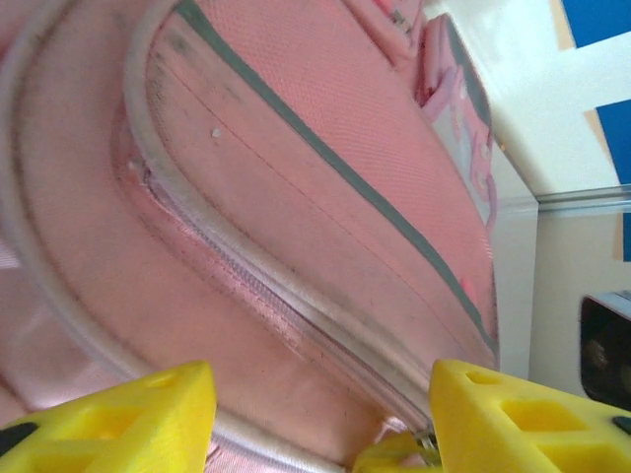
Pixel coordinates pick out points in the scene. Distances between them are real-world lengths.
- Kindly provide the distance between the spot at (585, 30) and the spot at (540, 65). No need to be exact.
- 6 cm
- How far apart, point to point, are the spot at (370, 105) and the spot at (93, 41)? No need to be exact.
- 12 cm
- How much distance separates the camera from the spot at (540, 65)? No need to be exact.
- 51 cm
